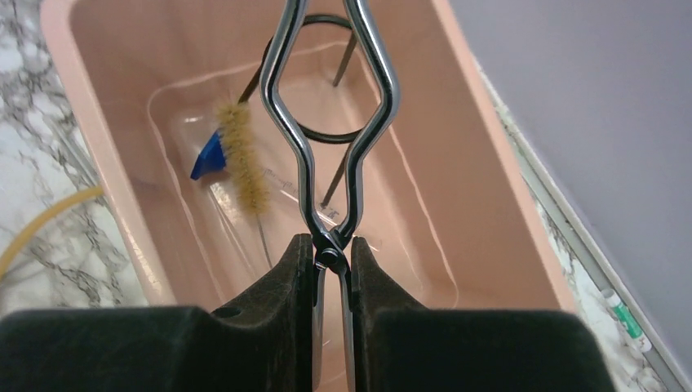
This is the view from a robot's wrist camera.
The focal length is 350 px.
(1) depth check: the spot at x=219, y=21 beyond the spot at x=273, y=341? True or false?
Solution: True.
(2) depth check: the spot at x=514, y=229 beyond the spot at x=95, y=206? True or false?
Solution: False.
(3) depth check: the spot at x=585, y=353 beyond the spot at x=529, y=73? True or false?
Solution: False.
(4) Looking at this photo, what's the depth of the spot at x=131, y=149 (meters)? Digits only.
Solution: 0.187
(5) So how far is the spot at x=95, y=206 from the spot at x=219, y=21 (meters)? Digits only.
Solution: 0.180
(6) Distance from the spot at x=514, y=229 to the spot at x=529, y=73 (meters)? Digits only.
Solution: 0.230
